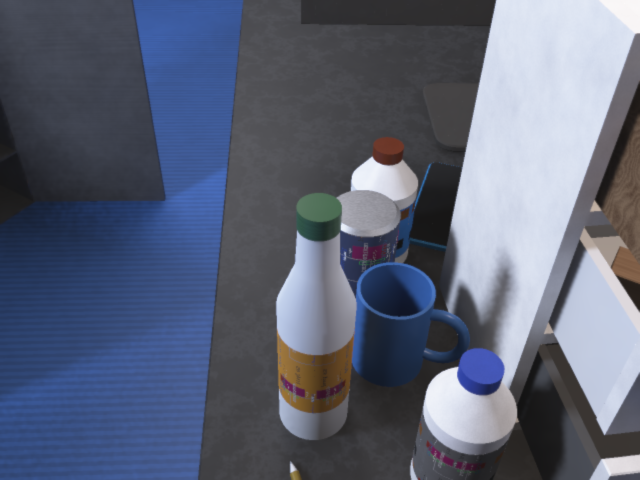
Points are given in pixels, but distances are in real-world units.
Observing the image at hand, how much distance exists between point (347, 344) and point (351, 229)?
0.405 feet

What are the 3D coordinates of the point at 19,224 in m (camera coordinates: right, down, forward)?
(-0.763, -0.039, 1.712)

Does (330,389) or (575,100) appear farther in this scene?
(330,389)

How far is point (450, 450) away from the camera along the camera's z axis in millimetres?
476

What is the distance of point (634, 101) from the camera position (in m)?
0.378

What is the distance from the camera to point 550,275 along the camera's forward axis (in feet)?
1.490

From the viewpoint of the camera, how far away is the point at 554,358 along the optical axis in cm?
62.5

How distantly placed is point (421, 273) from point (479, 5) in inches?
16.79

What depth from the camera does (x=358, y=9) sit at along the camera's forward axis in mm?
847

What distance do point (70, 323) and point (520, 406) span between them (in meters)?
1.151

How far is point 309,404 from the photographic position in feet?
1.768

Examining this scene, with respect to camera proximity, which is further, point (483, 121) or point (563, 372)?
point (563, 372)

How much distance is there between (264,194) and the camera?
0.822 metres

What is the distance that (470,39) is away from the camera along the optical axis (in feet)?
3.781

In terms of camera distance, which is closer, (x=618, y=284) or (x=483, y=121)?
(x=618, y=284)

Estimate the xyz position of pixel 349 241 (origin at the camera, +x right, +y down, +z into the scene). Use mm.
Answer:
(26, 1, 599)

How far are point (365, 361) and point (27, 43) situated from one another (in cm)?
123.8

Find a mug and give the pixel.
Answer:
(393,338)
